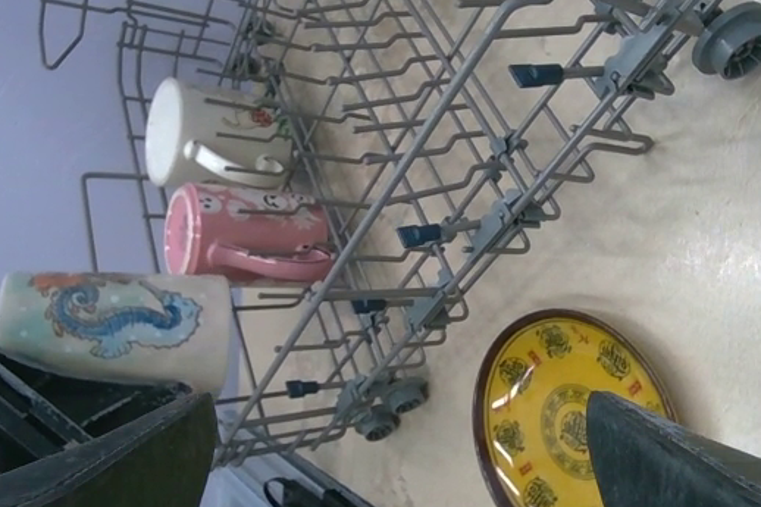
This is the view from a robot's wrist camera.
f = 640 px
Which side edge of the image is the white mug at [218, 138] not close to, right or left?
right
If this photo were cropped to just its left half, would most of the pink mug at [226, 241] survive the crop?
yes
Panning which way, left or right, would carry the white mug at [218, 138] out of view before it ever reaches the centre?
right
